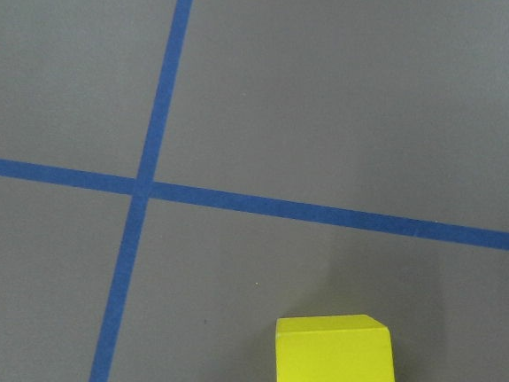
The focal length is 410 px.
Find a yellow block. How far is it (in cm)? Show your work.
Pixel: (337, 348)
Endpoints: (276, 348), (390, 348)
Apparent size = 390 − 276 = 114 px
Actual size ≈ 4.9 cm
Distance from the camera = focal length × actual size / apparent size = 410 × 4.9 / 114 = 17.6 cm
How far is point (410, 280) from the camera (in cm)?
22.9
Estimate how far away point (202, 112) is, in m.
0.252
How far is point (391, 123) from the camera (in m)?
0.248
